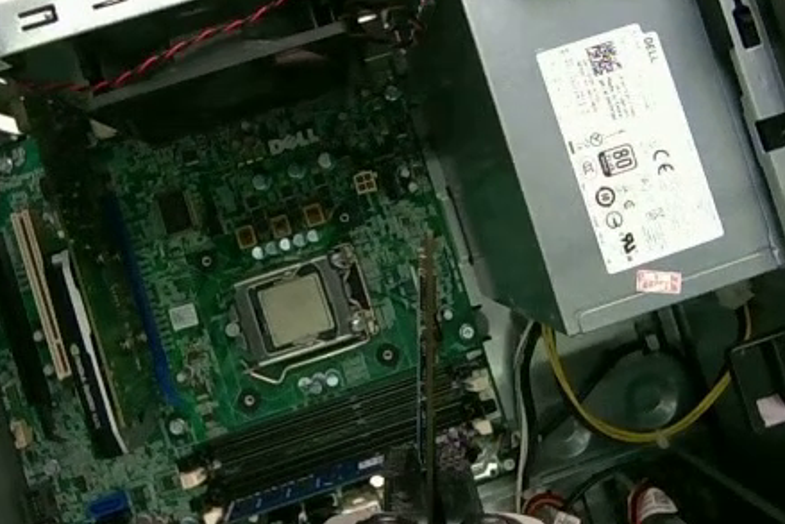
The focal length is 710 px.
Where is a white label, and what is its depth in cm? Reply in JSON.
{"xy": [608, 83], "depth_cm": 23.8}
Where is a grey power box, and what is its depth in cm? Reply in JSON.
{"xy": [589, 133], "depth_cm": 23.6}
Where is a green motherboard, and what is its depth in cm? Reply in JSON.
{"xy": [188, 297], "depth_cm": 36.5}
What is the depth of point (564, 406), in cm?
38.5
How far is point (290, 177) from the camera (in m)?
0.371
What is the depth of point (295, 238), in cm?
36.2
